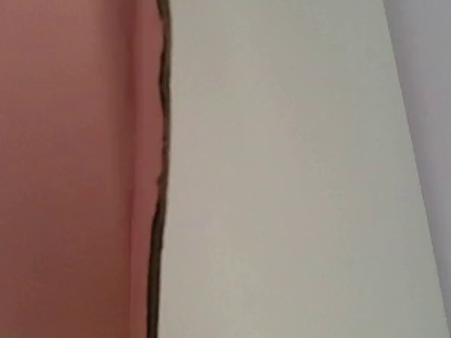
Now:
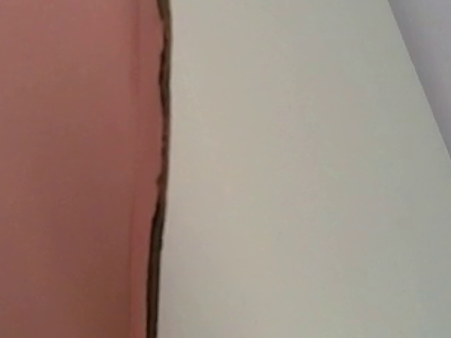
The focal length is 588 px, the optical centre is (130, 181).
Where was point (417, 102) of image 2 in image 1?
[398, 121]
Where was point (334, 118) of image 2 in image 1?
[322, 128]
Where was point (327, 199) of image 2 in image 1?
[305, 210]
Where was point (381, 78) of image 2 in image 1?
[370, 93]
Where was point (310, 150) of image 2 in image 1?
[296, 157]
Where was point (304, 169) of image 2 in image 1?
[288, 176]
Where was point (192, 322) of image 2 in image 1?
[161, 324]
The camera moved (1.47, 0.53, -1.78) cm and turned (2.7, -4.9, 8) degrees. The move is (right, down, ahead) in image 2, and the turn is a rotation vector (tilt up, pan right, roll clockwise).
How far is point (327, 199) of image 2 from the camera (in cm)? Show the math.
Same point in image 1: (305, 210)
Lens distortion: small
Without the rotation = (305, 210) rotated by (-2.7, 4.9, -8) degrees = (366, 210)
Parallax in x = 366 - 327 = 39 px
Pixels from centre = 366 - 130 = 236 px
Depth = (focal length × move right - pixels from centre × move ahead) / parallax = (588 × 1.47 - 236 × (-1.78)) / 39 = (864.36 - (-420.08)) / 39 = 1284.44 / 39 = 32.9 cm
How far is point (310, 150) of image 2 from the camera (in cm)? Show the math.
Same point in image 1: (296, 157)
Lens distortion: small
Without the rotation = (296, 157) rotated by (-2.7, 4.9, -8) degrees = (348, 157)
Parallax in x = 348 - 310 = 38 px
Pixels from centre = 348 - 130 = 218 px
Depth = (focal length × move right - pixels from centre × move ahead) / parallax = (588 × 1.47 - 218 × (-1.78)) / 38 = (864.36 - (-388.04)) / 38 = 1252.4 / 38 = 33.0 cm
